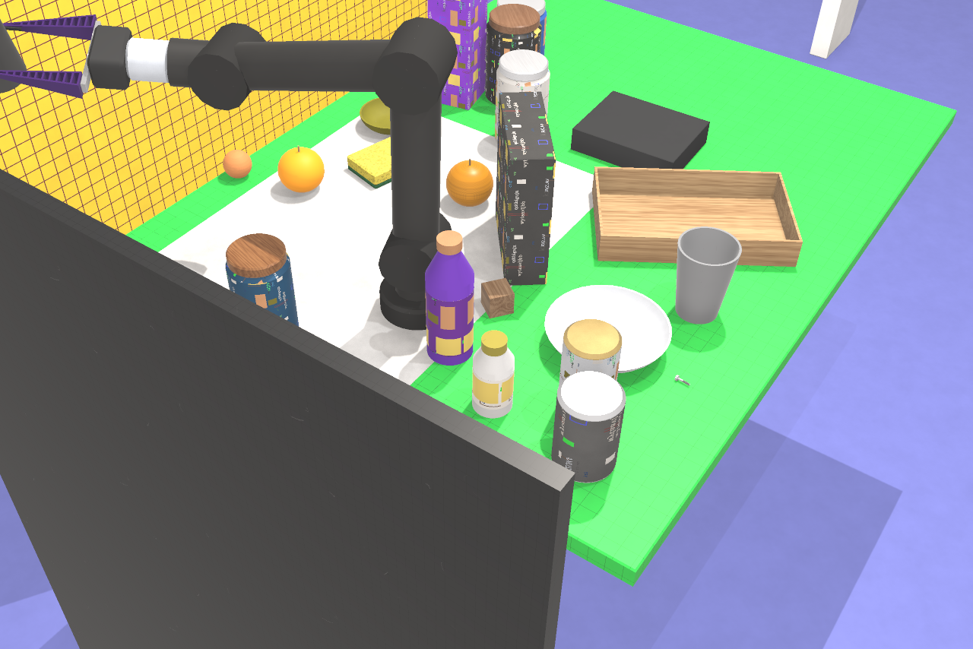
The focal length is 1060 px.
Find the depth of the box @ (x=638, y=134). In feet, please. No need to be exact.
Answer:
5 ft
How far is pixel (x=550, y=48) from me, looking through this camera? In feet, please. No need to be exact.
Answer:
6 ft
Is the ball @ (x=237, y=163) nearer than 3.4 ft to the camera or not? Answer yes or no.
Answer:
No
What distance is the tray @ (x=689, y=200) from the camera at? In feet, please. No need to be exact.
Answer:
5 ft
